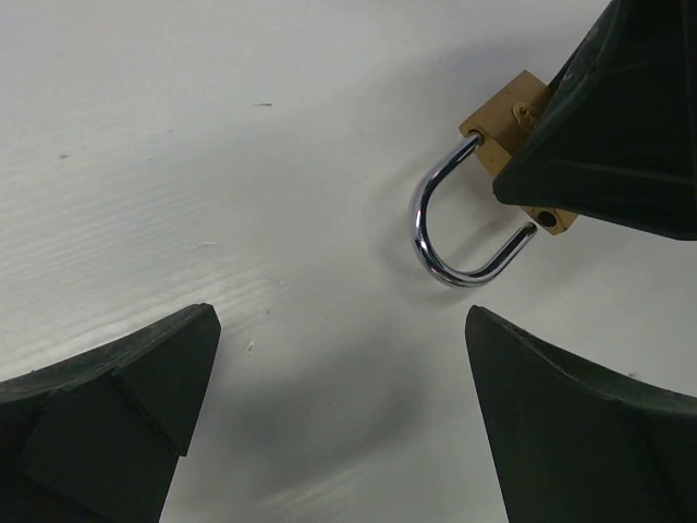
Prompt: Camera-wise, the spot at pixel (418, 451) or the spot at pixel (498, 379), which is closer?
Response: The spot at pixel (498, 379)

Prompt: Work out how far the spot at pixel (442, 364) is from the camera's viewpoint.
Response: Approx. 0.204 meters

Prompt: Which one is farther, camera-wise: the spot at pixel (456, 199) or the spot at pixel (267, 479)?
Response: The spot at pixel (456, 199)

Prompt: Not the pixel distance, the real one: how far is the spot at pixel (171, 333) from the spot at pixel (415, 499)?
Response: Approx. 0.134 meters

